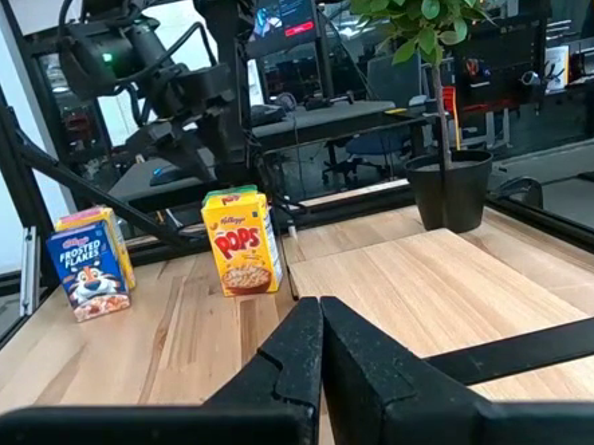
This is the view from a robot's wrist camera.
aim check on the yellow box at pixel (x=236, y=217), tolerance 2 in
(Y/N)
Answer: N.
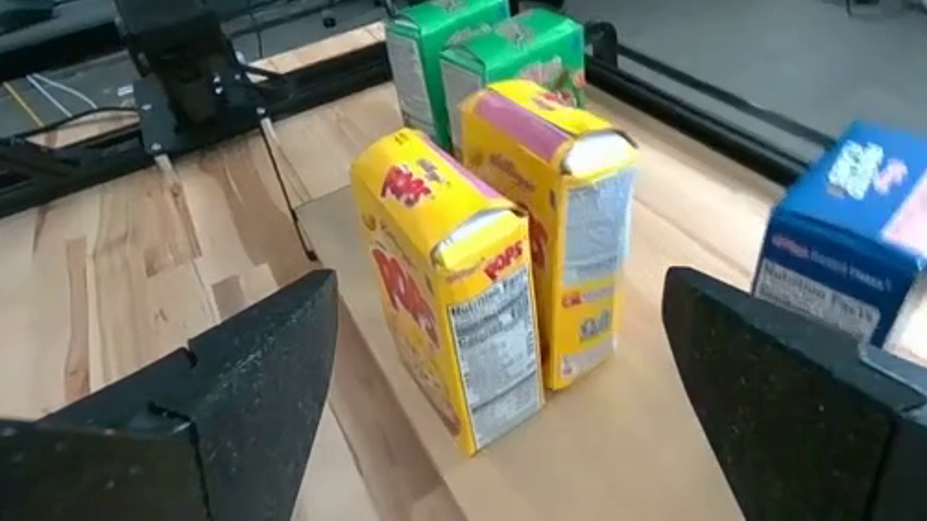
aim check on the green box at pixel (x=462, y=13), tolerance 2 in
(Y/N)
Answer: Y.
